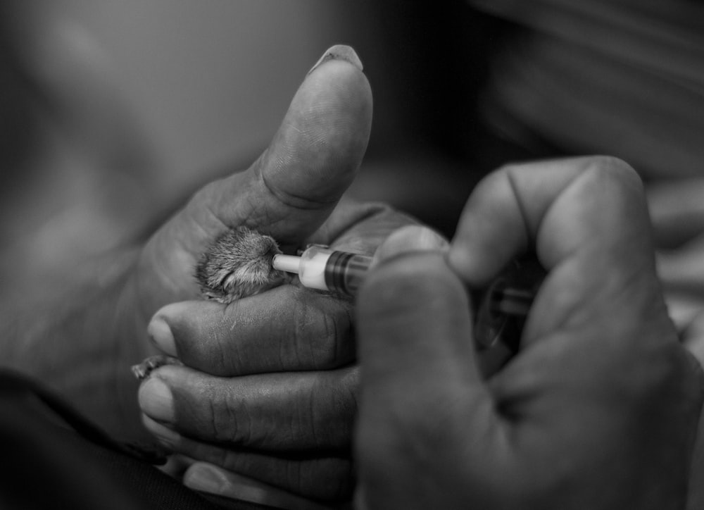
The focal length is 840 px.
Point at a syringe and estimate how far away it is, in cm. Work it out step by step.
Pixel: (488, 302)
Edges: (274, 260), (528, 308)
Size in the image = √((528 - 274)² + (308 - 260)²) = 258 px
Actual size ≈ 6.3 cm
Distance = focal length · actual size / size in the image = 840 · 6.3 / 258 = 20.5 cm
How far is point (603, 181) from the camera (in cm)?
18.9
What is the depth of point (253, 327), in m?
0.27
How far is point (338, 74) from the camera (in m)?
0.26
